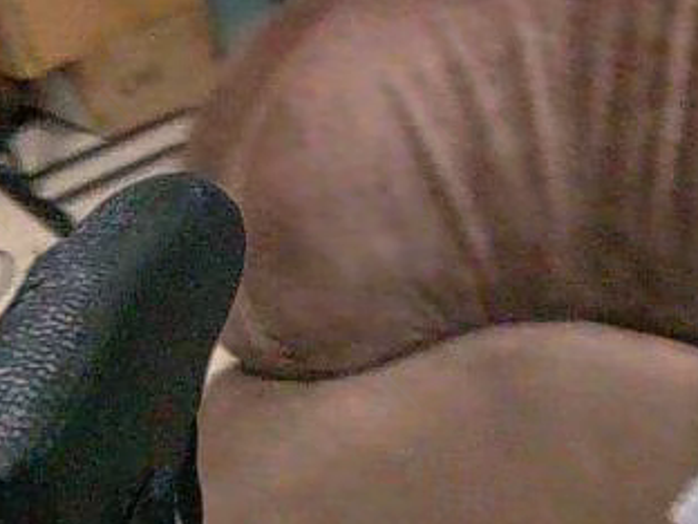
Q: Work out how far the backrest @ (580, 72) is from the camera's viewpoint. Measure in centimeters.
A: 69.0
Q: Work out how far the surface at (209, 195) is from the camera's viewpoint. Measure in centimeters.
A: 9.5
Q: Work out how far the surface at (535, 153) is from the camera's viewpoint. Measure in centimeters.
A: 71.4
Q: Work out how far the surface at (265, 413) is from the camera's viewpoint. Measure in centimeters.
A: 72.7
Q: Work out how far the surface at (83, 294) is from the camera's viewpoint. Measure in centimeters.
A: 7.2
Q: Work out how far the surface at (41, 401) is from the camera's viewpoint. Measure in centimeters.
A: 6.5
